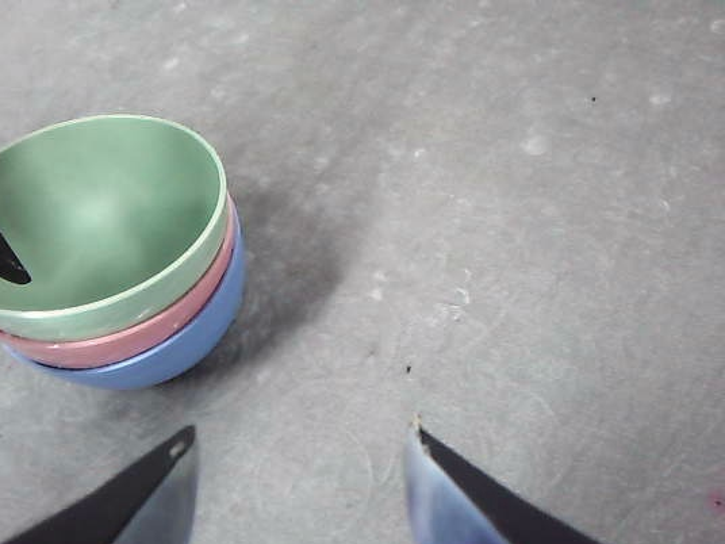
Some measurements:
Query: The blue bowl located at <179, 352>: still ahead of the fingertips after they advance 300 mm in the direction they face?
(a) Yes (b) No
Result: b
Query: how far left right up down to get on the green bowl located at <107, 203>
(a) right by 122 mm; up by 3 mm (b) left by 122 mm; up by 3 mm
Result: b
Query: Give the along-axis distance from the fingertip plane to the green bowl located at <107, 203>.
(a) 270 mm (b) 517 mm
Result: a
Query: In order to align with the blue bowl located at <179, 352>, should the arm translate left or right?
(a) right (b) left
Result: b
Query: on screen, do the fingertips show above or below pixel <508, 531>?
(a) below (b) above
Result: b
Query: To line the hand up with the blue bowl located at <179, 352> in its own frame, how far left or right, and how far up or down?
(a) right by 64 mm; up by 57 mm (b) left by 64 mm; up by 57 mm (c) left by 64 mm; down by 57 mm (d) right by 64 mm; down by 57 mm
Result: c
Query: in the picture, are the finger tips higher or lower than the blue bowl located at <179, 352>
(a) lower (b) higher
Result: a
